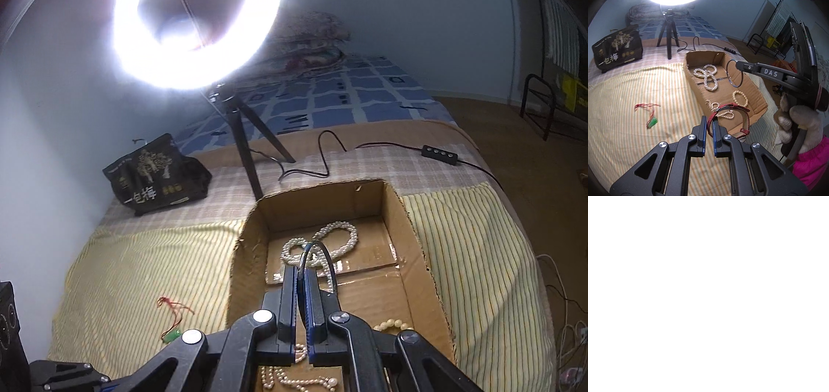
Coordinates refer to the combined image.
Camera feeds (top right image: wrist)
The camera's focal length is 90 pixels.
Q: Guess how far the green pendant at [652, 123] is from the lens. Answer in a sentence.
A: The green pendant at [652, 123] sits about 0.183 meters away.
Q: I want to know how far the red woven watch strap at [738, 119] is from the camera. Tell me briefly.
A: 0.252 meters from the camera.
Q: depth of point [670, 29]
Tell me briefly.
A: Close to 0.259 meters.
Q: Estimate how far from the lens the black tripod at [668, 37] is. Tell me briefly.
A: Estimated at 0.280 meters.
